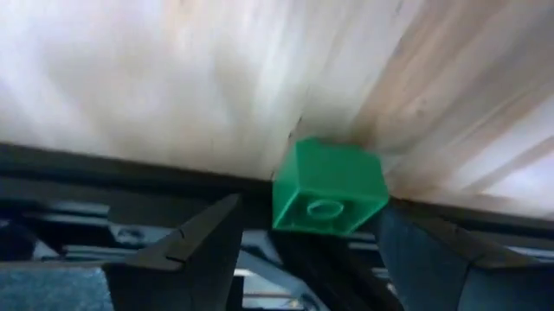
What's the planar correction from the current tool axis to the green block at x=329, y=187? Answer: right: 0.5 cm, then up: 1.8 cm
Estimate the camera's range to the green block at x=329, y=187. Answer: about 8.5 cm
